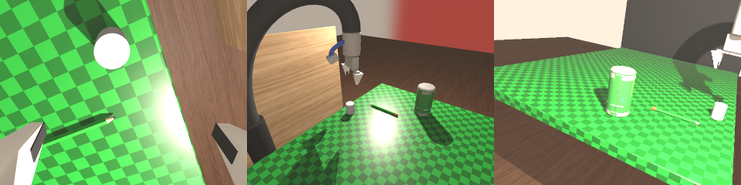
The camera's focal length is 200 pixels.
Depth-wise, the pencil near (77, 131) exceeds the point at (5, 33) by 5 centimeters.
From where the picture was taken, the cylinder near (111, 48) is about 18 centimeters away.
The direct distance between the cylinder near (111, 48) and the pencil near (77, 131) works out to 13 centimeters.
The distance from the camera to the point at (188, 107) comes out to 107 centimeters.
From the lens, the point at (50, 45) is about 22 centimeters away.
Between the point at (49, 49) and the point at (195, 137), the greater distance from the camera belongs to the point at (195, 137).
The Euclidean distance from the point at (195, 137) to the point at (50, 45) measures 110 centimeters.
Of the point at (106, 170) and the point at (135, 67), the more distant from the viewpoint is the point at (106, 170).
